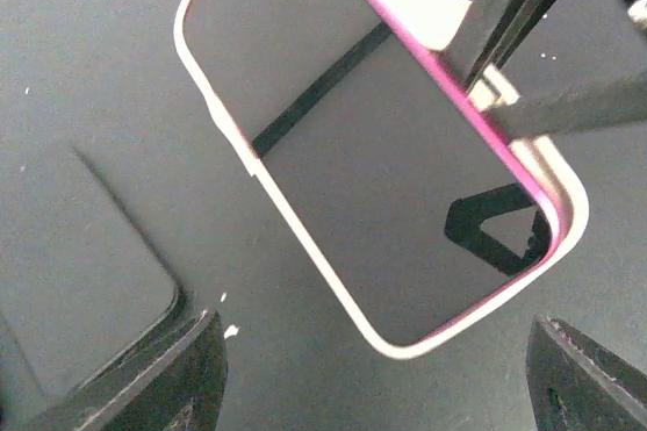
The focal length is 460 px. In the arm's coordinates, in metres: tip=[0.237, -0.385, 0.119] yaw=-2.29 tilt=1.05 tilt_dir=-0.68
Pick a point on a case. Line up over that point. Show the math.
Case: pixel (395, 339)
Going straight down, the gripper lands at: (396, 418)
Offset right in the picture ≈ 0.004 m
Offset up in the picture ≈ 0.013 m
Picture right, in the arm's axes = (cos(yaw), sin(yaw)) = (cos(-2.29), sin(-2.29)) = (-0.659, -0.752)
Picture up, in the arm's axes = (-sin(yaw), cos(yaw)) = (0.752, -0.659)
Move = offset right * picture right + offset up * picture up = 0.004 * (-0.659, -0.752) + 0.013 * (0.752, -0.659) = (0.007, -0.012) m
New position = tip + move = (0.237, -0.385) + (0.007, -0.012) = (0.244, -0.397) m
Distance to move = sqrt(0.007^2 + (-0.012)^2) = 0.014 m
Lined up before moving (within 0.02 m)? 0.014 < 0.02, so yes
